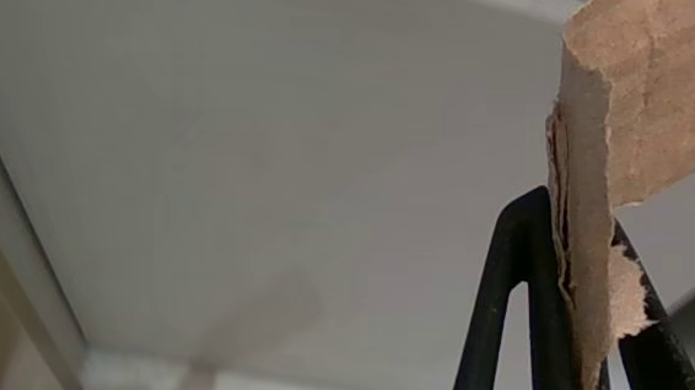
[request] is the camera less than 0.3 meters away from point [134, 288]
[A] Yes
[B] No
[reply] B
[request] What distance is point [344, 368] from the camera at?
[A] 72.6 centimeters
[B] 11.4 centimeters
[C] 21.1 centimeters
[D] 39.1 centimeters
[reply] A
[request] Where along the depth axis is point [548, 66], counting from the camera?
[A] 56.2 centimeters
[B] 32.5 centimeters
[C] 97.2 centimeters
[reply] B
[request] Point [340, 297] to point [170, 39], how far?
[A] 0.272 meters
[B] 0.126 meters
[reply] A
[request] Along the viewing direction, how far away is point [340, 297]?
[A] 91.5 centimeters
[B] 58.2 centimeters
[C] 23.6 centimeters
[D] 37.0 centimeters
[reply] B
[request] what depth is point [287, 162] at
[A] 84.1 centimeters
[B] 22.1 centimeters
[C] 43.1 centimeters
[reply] C
